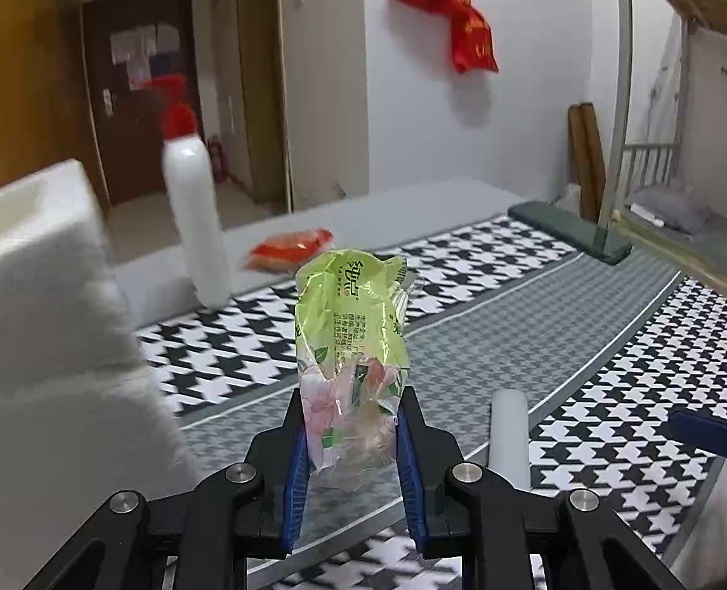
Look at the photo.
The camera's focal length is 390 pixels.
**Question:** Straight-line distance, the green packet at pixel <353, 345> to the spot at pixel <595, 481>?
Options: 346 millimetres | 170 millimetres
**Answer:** 170 millimetres

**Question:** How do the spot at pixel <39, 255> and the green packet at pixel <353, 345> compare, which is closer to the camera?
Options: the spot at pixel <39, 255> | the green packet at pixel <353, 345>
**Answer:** the spot at pixel <39, 255>

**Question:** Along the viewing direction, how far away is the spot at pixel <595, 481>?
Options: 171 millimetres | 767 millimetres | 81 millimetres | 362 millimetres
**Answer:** 171 millimetres

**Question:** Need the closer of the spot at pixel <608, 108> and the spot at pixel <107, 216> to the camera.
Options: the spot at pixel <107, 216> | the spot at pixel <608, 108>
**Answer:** the spot at pixel <608, 108>

